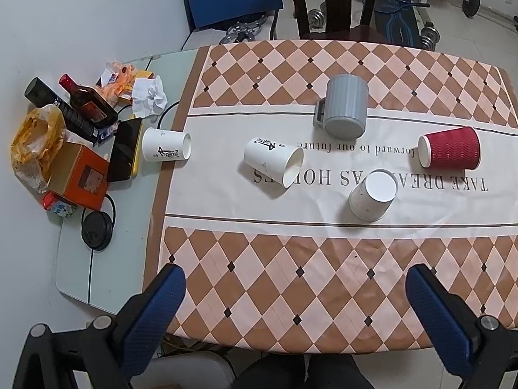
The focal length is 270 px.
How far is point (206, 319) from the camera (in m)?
0.412
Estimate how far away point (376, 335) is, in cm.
38.8
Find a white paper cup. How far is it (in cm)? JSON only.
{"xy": [373, 195], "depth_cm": 38.1}
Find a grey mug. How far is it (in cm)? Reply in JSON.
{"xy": [342, 105], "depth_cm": 44.7}
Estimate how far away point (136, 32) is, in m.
0.698
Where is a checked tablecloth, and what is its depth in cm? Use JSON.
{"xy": [335, 284], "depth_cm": 42.4}
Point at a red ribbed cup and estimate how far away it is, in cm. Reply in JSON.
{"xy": [451, 149], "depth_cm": 42.1}
